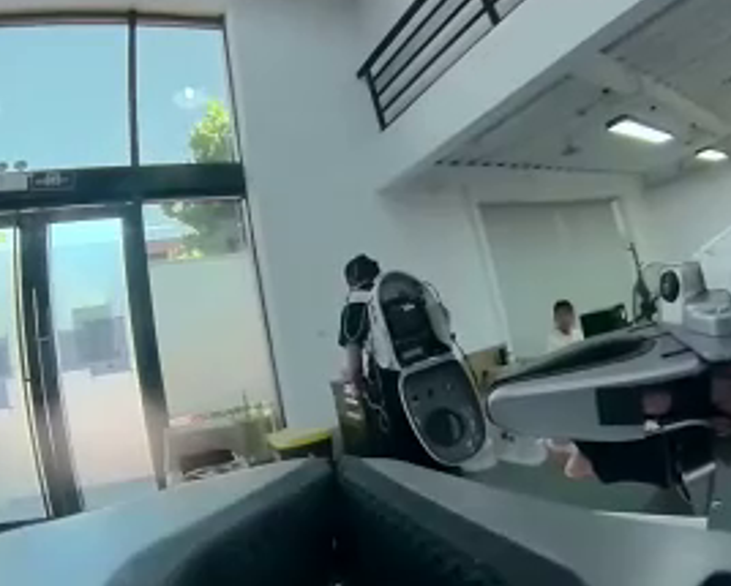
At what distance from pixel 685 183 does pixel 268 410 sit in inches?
306.73

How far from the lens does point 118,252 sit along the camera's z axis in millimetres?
3388

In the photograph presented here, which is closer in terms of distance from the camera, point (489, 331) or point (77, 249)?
point (77, 249)

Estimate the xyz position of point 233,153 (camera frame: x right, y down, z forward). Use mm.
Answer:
(-1393, -1471, 4060)

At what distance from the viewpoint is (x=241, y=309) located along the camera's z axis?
3864 mm

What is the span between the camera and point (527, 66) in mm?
2742

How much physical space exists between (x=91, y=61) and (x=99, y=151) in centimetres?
113.9

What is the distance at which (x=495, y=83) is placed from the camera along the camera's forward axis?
119.35 inches

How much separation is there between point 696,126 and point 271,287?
5.612 m

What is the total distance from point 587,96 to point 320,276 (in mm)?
3165

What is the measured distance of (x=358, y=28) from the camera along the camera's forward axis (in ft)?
15.486

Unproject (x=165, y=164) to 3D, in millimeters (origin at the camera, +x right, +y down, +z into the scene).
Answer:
(-1969, -1254, 3651)

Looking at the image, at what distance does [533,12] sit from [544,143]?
7.507 feet

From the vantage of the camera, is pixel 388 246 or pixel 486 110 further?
pixel 388 246

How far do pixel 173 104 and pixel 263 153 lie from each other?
1147 millimetres

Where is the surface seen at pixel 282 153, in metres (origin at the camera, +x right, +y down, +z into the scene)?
(-0.861, -1.455, 4.085)

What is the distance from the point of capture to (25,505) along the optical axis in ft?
8.911

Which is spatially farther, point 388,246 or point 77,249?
point 388,246

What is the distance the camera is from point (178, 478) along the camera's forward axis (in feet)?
8.431

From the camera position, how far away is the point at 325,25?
14.809 ft

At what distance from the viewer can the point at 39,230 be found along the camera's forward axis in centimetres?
306.2
